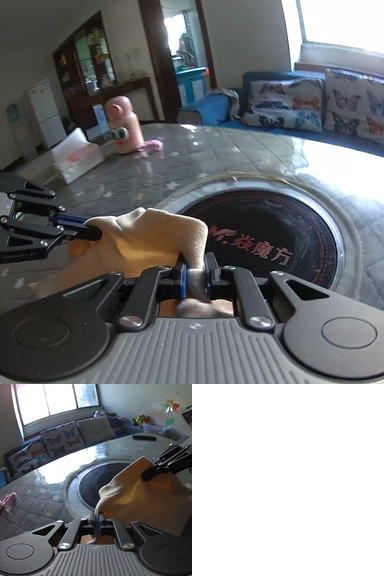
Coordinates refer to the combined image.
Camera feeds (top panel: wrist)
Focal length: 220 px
Is the distance from the camera to point [71, 68] smaller than the distance from the camera to point [98, 179]?
=> No.
Is the distance from the camera to point [223, 100] smaller than the distance from the camera to the pink bottle at [123, 130]?
=> No.
Is the distance from the camera to point [161, 166] smaller than the distance from the camera to point [22, 110]?
=> Yes.
